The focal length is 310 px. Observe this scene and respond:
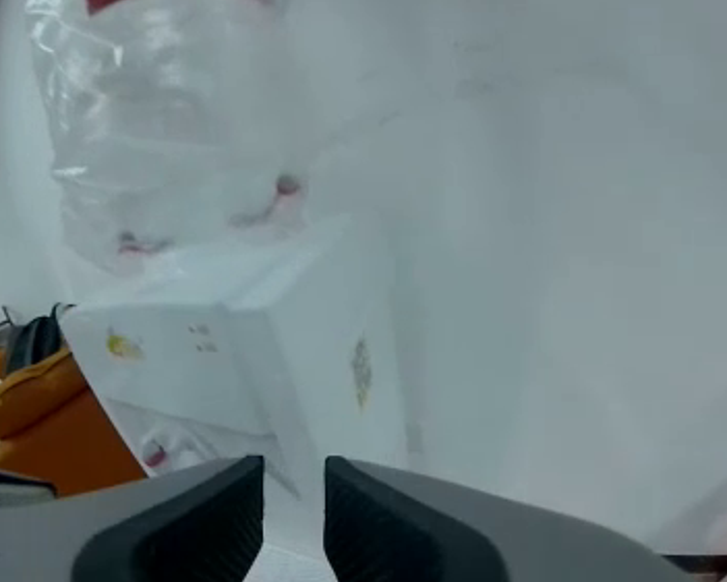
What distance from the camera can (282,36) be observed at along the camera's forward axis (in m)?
0.356

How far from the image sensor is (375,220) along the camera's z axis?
42.9 centimetres

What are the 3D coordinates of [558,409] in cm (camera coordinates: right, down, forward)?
(29.5, 16.8, 42.7)

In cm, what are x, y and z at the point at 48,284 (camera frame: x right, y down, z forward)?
(-203.6, -8.1, 142.0)

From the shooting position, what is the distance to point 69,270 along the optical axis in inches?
45.60

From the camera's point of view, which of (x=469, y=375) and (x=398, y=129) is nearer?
(x=398, y=129)

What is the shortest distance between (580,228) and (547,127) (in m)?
0.115

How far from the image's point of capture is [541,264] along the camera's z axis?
1.217ft

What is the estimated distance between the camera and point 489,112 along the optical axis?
32.8cm

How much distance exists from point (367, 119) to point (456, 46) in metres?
0.136

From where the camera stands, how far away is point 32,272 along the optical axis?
153.1 centimetres

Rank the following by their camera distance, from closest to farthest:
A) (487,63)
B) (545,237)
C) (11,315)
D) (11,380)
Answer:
(487,63)
(545,237)
(11,380)
(11,315)

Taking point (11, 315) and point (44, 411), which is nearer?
point (44, 411)

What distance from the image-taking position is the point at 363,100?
0.370 m

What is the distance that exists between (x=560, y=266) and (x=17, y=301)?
296.1 cm

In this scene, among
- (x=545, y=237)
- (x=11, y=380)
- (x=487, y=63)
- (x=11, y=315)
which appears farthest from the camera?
(x=11, y=315)

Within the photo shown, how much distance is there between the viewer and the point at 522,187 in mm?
346

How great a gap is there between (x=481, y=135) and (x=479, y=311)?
220 millimetres

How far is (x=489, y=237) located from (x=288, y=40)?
0.369 meters

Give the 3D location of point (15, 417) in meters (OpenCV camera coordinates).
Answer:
(-0.791, 0.288, 0.413)

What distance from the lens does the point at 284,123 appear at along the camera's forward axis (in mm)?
403

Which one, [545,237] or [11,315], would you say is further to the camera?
[11,315]

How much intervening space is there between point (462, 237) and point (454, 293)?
77mm
